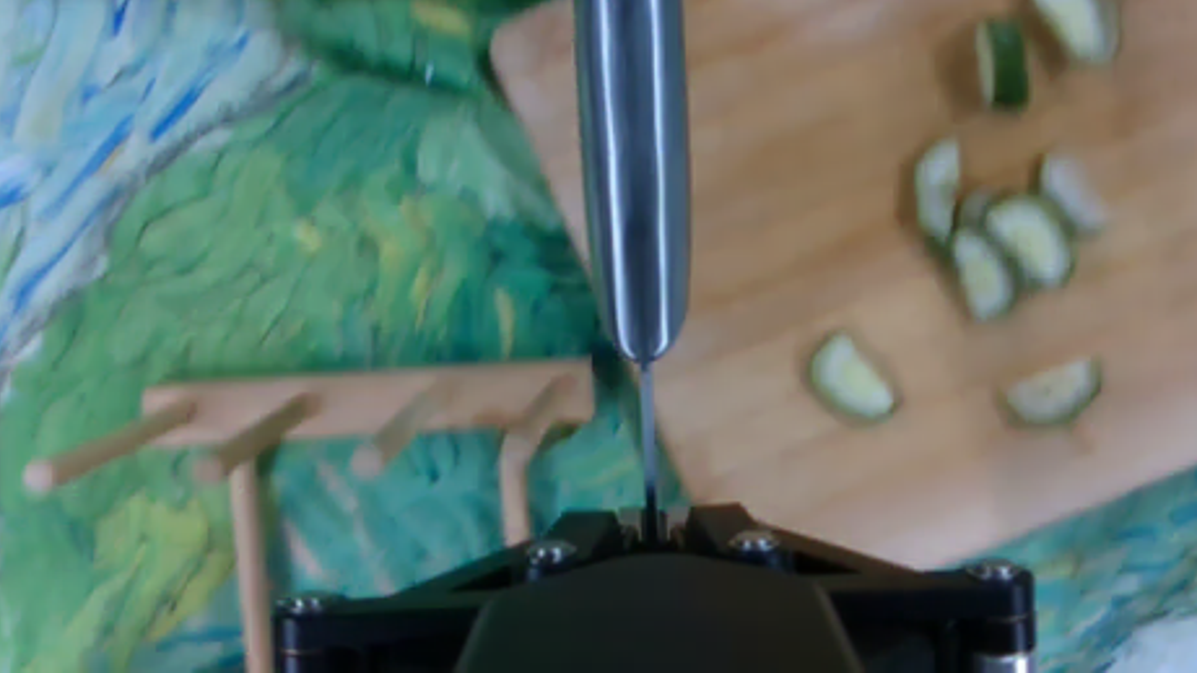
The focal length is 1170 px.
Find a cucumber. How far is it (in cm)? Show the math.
Position in the image: (1021, 219)
Opposite edges: (1003, 199), (1067, 281)
Span in pixels = √((1067 - 1003)² + (281 - 199)²) = 104 px
True span ≈ 3.5 cm
Distance from the camera = focal length × true span / span in pixels = 1170 × 3.5 / 104 = 39.4 cm
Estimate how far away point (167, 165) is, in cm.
42.1
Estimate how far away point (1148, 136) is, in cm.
40.4
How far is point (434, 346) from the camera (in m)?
0.425
